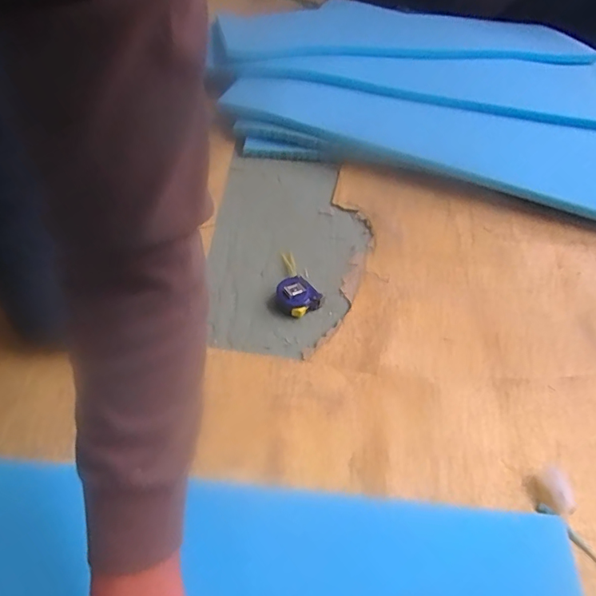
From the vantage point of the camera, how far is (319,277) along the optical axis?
735mm

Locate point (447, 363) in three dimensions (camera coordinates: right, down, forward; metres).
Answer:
(0.203, 0.089, 0.644)

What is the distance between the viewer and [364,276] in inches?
28.92

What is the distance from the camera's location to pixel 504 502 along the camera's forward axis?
1.682 feet

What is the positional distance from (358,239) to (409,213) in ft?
0.376

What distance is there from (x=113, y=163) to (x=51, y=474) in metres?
0.411

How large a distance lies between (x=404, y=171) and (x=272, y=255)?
1.157ft

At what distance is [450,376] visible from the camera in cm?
63.0

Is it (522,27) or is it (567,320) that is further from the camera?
(522,27)

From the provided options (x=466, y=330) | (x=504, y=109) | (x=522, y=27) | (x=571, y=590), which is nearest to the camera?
(x=571, y=590)

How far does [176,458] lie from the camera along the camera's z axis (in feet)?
0.985

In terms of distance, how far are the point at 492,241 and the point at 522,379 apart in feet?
0.902

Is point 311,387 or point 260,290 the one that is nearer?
point 311,387

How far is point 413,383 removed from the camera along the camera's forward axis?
0.618 m

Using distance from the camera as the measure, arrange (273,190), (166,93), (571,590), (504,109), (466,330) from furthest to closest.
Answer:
(504,109), (273,190), (466,330), (571,590), (166,93)

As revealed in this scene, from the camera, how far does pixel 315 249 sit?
0.778 metres

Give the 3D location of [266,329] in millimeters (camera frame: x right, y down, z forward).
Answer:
(-44, 44, 664)

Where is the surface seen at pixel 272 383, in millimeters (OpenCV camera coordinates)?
(-33, 108, 598)

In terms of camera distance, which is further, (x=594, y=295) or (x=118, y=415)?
(x=594, y=295)

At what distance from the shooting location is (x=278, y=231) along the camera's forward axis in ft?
2.659

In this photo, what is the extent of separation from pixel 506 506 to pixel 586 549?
0.280ft

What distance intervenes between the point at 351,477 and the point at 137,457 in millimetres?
298

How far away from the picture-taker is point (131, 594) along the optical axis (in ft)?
0.992
